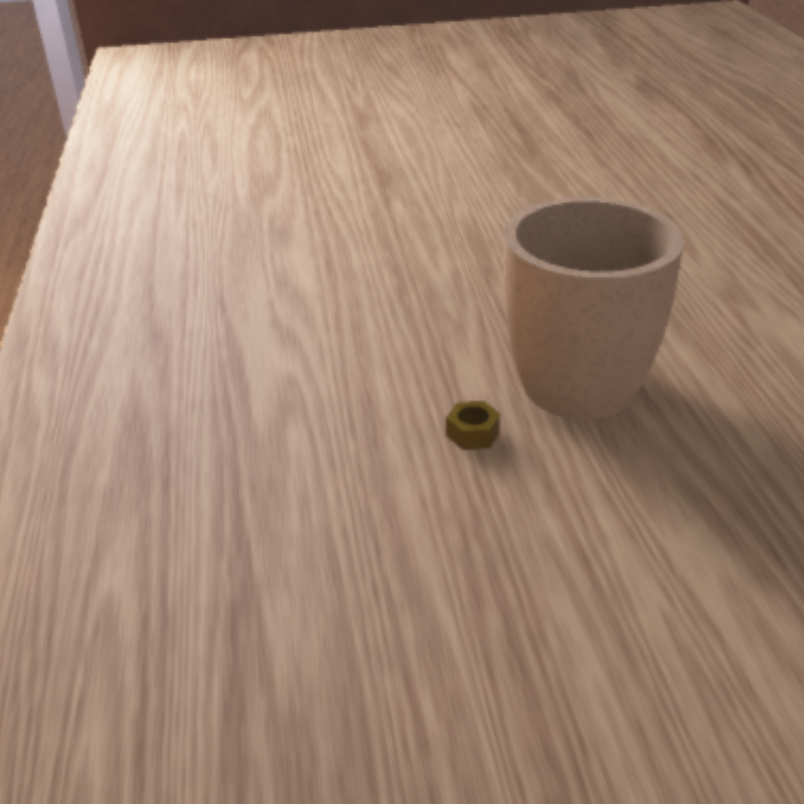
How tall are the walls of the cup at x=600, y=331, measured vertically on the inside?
7.1 centimeters.
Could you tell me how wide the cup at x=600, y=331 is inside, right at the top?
6.0 centimeters.
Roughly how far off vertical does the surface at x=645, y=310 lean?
2 deg.
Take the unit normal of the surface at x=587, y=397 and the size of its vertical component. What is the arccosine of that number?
74 deg.
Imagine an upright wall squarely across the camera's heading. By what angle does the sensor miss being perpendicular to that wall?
54 deg.
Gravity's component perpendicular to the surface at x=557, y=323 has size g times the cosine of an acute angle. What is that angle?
87 deg.
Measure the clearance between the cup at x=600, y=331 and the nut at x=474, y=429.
2.0 centimeters.
